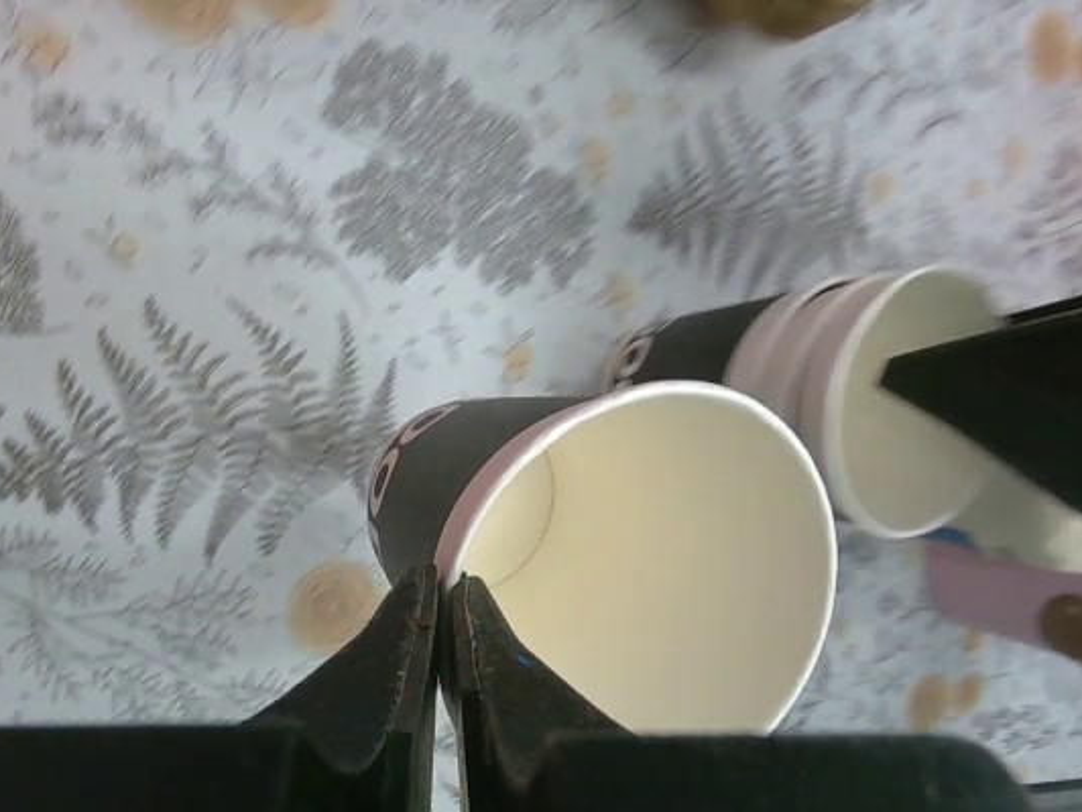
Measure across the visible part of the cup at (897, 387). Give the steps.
True size ~ 8.3 cm
Edge pixels: (889, 538), (904, 276)
Size in pixels = sqrt((904 - 889)**2 + (538 - 276)**2) = 262 px
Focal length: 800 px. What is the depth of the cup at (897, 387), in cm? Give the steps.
Distance = focal length * true size / size in pixels = 800 * 8.3 / 262 = 25.3 cm
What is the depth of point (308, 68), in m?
0.297
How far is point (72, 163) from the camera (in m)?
0.269
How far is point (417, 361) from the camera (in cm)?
33.2
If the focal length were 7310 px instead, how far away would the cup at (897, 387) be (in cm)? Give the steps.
Distance = focal length * true size / size in pixels = 7310 * 8.3 / 262 = 231.6 cm
